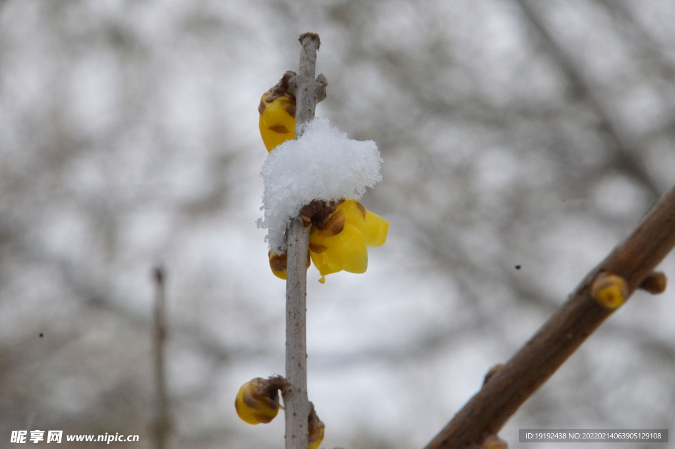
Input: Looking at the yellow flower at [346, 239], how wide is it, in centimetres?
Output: 1.8 cm
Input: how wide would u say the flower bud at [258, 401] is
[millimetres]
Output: 10 mm
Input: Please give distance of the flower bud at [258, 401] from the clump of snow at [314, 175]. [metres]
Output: 0.049 m
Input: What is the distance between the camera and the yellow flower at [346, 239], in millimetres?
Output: 159 mm
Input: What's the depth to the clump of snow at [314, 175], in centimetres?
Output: 15.4 cm
